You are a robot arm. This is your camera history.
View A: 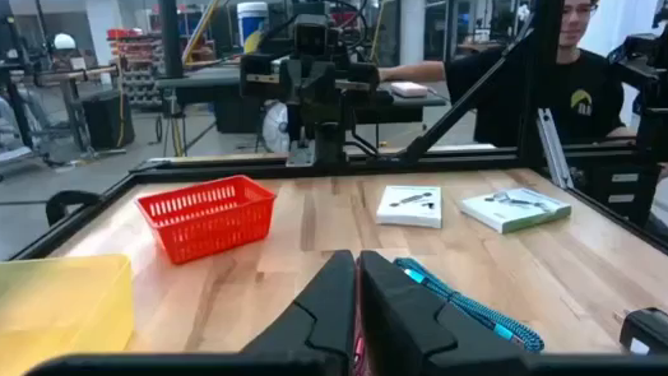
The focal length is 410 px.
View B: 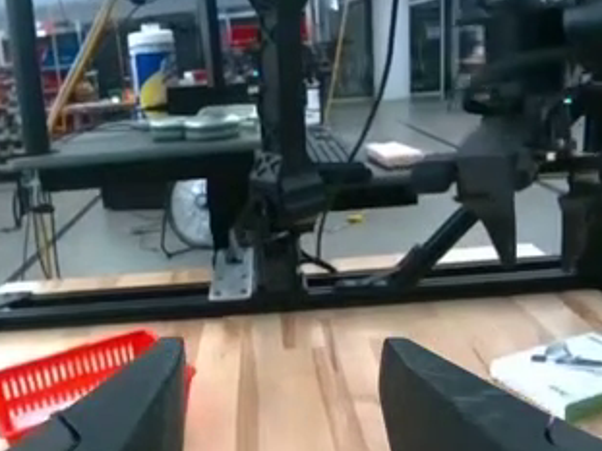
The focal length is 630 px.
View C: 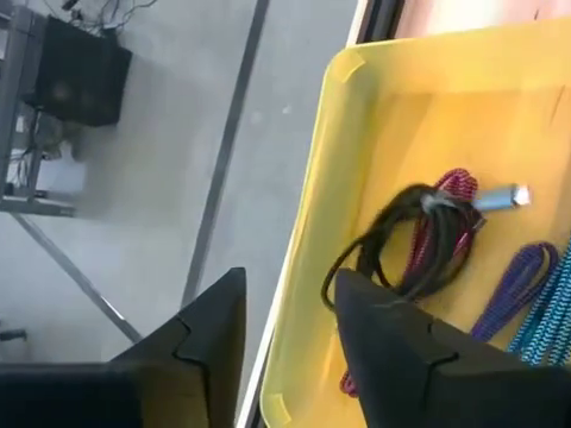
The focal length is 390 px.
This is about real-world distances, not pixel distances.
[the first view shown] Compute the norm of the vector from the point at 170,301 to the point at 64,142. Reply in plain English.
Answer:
The vector from the point at 170,301 to the point at 64,142 has a length of 397.6 cm.
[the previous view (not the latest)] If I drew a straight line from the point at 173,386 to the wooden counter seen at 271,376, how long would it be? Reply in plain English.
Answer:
The direct distance between the point at 173,386 and the wooden counter seen at 271,376 works out to 50.7 cm.
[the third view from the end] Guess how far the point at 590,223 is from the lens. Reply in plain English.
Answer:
The camera sees the point at 590,223 at a depth of 56.3 cm.
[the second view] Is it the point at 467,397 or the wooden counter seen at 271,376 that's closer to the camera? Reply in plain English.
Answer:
Between the wooden counter seen at 271,376 and the point at 467,397, the nearer to the camera turns out to be the point at 467,397.
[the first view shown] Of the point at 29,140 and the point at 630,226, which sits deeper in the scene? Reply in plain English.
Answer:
Seen from the camera, of the point at 29,140 and the point at 630,226 the further one is the point at 29,140.
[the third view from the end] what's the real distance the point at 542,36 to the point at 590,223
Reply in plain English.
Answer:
The direct distance between the point at 542,36 and the point at 590,223 works out to 33.2 cm.
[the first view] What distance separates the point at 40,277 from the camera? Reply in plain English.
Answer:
The range from the camera to the point at 40,277 is 36.3 cm.
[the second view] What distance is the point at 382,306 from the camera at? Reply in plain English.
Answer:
The range from the camera to the point at 382,306 is 71.7 cm.
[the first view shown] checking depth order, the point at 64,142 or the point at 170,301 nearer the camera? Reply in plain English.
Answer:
Looking at the point at 64,142 and the point at 170,301, the camera sits closer to the point at 170,301.
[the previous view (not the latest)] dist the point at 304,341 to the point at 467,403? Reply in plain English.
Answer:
Going straight from the point at 304,341 to the point at 467,403 covers 57.2 cm.
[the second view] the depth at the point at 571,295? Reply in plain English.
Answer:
Looking through the camera, the point at 571,295 is about 71.9 cm away.
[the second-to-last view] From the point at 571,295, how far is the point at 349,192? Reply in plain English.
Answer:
The distance from the point at 571,295 to the point at 349,192 is 27.4 cm.
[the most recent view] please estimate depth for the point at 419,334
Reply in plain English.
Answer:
The range from the camera to the point at 419,334 is 6.9 cm.
